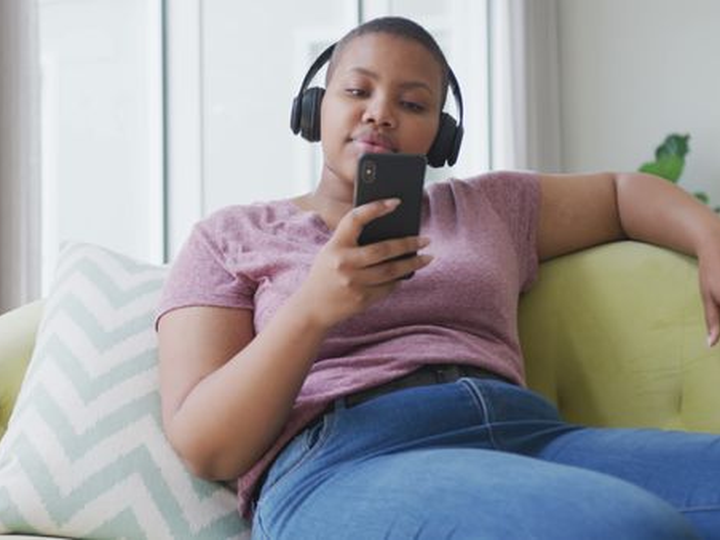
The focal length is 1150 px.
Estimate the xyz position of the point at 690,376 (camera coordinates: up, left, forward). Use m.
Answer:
(-0.13, -0.41, 1.43)

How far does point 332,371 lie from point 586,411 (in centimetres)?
42

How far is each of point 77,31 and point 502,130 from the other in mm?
1819

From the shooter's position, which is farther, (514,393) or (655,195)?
(655,195)

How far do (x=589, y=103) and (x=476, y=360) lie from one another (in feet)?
13.9

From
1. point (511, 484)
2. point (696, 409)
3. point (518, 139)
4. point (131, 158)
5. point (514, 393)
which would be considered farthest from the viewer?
point (518, 139)

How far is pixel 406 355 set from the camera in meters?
1.23

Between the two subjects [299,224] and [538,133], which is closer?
[299,224]

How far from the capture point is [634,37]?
17.1 ft

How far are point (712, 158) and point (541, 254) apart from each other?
153 inches

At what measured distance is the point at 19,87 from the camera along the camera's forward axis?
8.77ft

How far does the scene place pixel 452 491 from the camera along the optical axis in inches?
36.4

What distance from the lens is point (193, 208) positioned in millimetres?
3988

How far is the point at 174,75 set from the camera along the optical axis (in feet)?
12.9

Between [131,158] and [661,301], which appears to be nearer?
[661,301]

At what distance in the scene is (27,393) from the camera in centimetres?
139

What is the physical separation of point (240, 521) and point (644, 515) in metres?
0.58

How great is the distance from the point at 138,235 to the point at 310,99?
290 cm

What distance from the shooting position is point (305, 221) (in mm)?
1391

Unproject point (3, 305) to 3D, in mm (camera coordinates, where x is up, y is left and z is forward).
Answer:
(-81, 805, 2609)

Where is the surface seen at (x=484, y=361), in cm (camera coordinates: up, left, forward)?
(-10, -14, 125)

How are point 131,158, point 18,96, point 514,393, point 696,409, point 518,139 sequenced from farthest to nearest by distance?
point 518,139 → point 131,158 → point 18,96 → point 696,409 → point 514,393

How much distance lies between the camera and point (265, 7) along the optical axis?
4.80 metres
